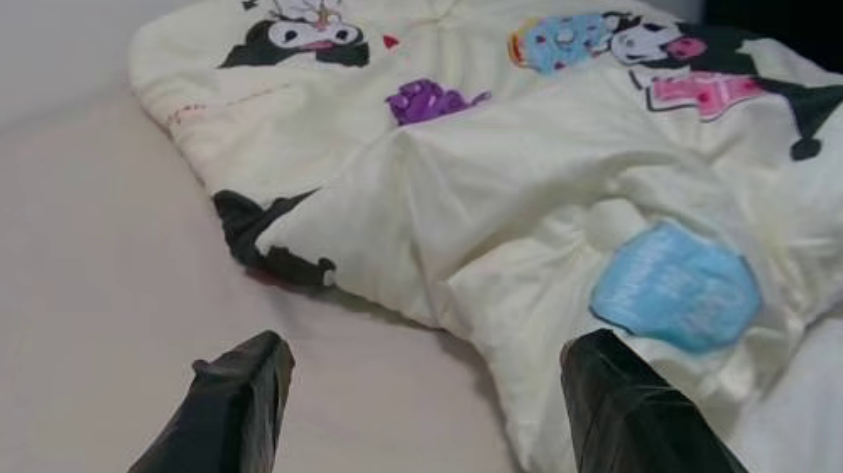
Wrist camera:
[INFO] breadth of the small pale blue tag at <678, 289>: 3.1 inches
[INFO] measured depth of the small pale blue tag at <678, 289>: 14.3 inches
